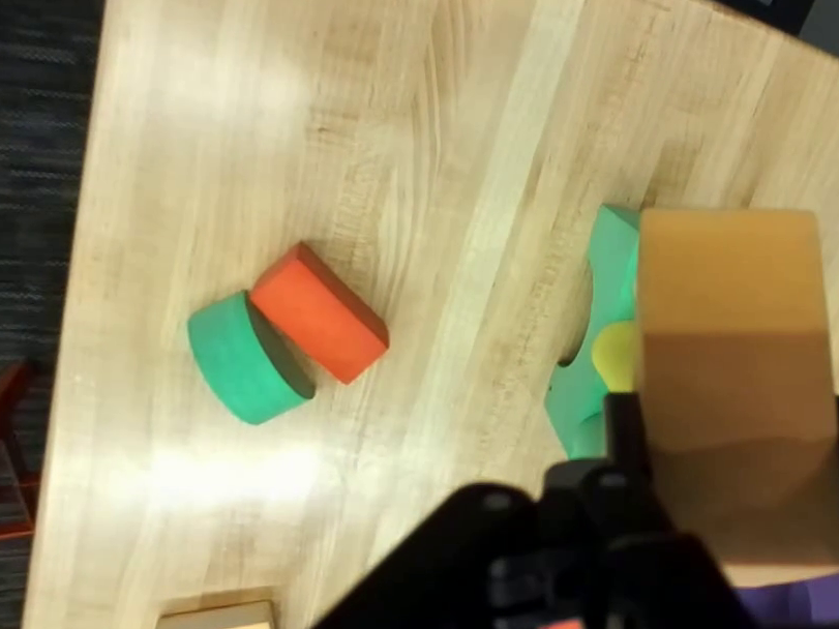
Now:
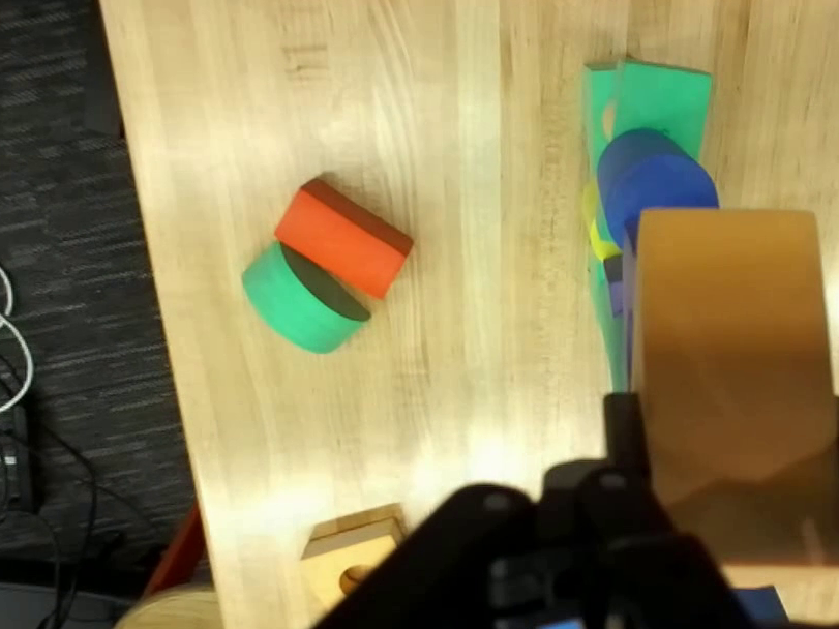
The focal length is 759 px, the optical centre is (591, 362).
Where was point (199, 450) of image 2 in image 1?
[55, 500]
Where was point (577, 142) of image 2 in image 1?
[575, 270]
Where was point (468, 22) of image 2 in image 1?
[508, 137]
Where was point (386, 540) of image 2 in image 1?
[258, 628]
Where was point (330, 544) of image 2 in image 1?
[186, 625]
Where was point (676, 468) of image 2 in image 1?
moved
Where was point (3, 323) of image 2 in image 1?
out of view
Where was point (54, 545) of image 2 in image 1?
out of view
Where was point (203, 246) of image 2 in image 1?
[143, 282]
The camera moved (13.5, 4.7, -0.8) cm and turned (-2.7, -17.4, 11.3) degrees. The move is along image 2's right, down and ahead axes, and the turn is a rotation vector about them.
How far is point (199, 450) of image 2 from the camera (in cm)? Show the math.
Match in image 1: (55, 500)
Lens distortion: small
Without the rotation = (55, 500) rotated by (2.7, 17.4, -11.3) degrees = (376, 514)
Disparity in x = 376 - 199 = 177 px
Pixels from centre = 376 - 591 = -215 px
Depth = (focal length · move right - pixels from centre · move ahead) / disparity = (759 · 13.5 - (-215) · (-0.8)) / 177 = (10246.5 - 172) / 177 = 10074.5 / 177 = 56.9 cm
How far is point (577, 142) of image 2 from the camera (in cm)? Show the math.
Match in image 1: (575, 270)
Lens distortion: small
Without the rotation = (575, 270) rotated by (2.7, 17.4, -11.3) degrees = (788, 211)
Disparity in x = 788 - 577 = 211 px
Pixels from centre = 788 - 591 = 197 px
Depth = (focal length · move right - pixels from centre · move ahead) / disparity = (759 · 13.5 - 197 · (-0.8)) / 211 = (10246.5 - (-157.6)) / 211 = 10404.1 / 211 = 49.3 cm
